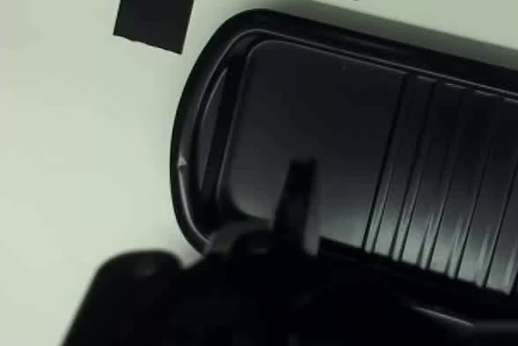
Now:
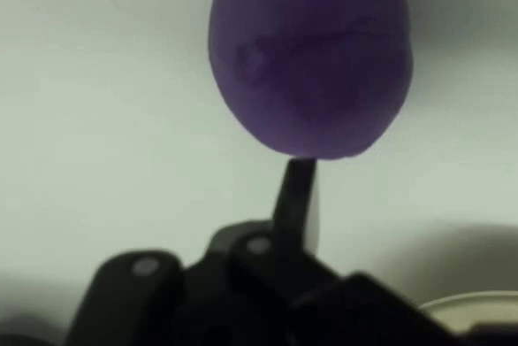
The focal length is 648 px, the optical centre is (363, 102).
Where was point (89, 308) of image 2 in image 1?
on the gripper
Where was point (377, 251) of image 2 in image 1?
out of view
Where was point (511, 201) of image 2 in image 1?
out of view
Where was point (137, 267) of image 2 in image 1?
on the gripper
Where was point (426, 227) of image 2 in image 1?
out of view
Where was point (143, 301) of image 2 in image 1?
on the gripper
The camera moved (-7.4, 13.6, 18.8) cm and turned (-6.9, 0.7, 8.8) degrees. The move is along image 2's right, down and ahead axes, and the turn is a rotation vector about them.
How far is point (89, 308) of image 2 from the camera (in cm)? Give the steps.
Same point in image 1: it moves with the camera, so can't triangulate
Estimated depth ≈ 9.9 cm
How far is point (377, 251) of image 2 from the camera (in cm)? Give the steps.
Same point in image 1: out of view, so can't triangulate
Estimated depth ≈ 26.7 cm
